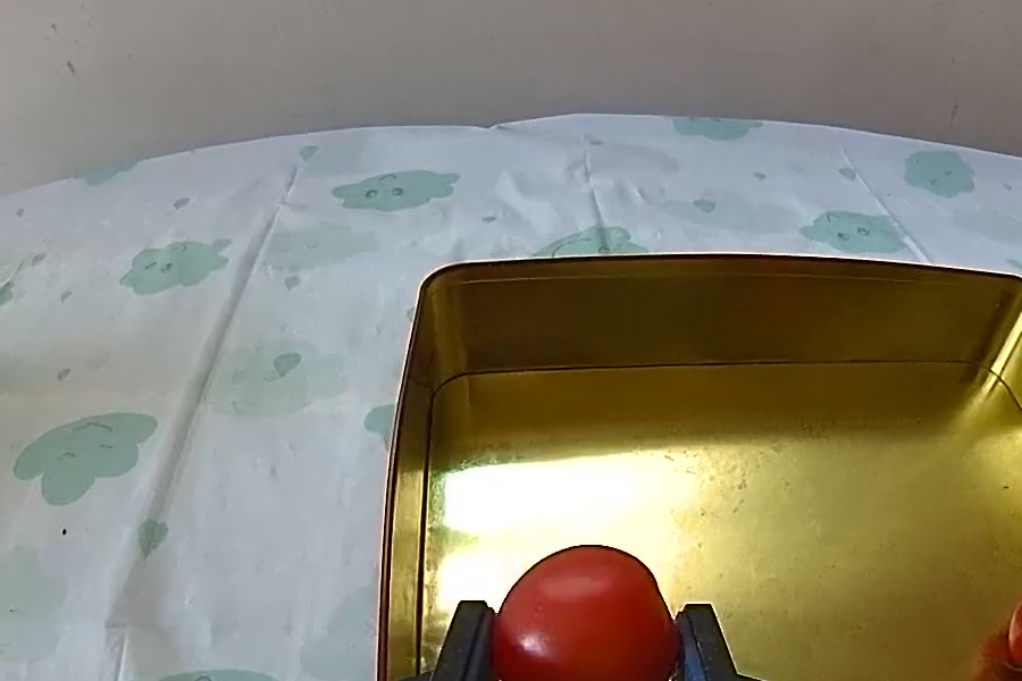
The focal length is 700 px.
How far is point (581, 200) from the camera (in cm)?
34.3
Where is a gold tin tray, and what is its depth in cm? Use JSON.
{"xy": [852, 457], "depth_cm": 23.4}
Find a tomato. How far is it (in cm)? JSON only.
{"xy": [580, 642], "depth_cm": 10.5}
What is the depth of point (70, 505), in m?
0.205
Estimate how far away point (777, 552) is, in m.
0.207
